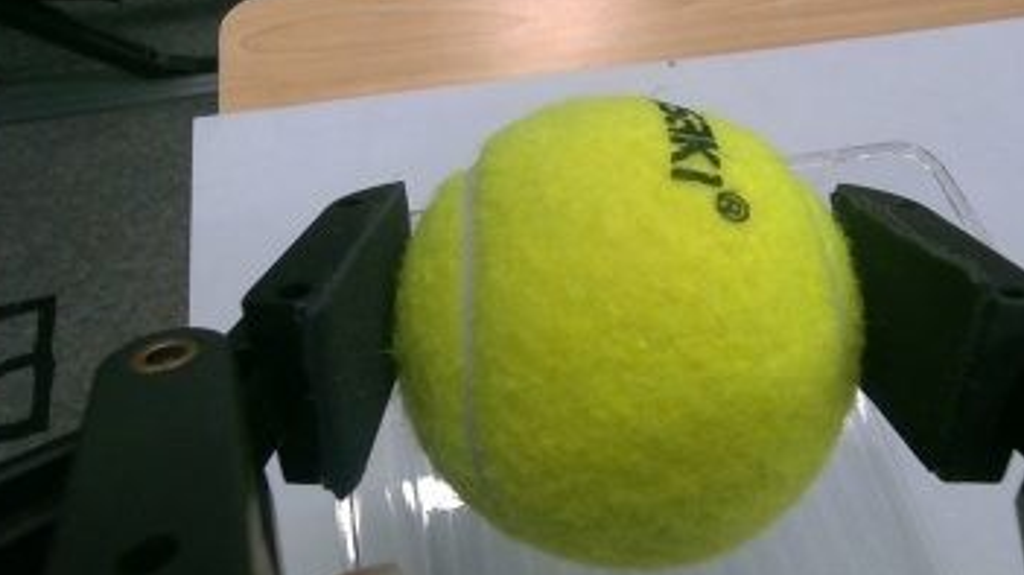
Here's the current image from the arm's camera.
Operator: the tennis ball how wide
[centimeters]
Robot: 6.7 cm
